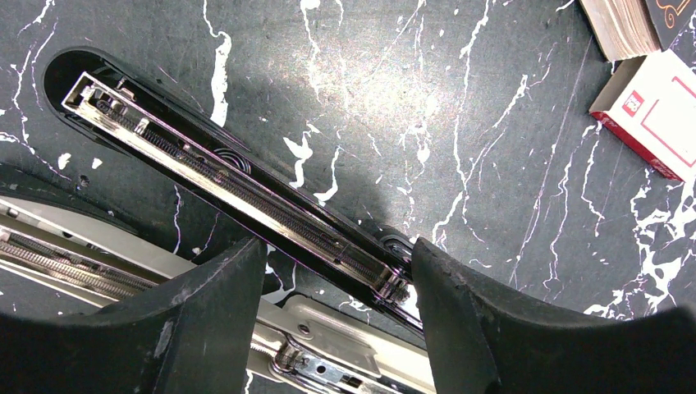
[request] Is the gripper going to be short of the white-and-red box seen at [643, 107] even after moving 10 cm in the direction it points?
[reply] No
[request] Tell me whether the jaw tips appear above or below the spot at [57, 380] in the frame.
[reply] The jaw tips appear above the spot at [57, 380] in the frame.
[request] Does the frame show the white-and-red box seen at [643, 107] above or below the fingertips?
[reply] In the frame, the white-and-red box seen at [643, 107] is above the fingertips.
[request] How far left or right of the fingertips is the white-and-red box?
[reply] Best guess: 14.6 cm right.
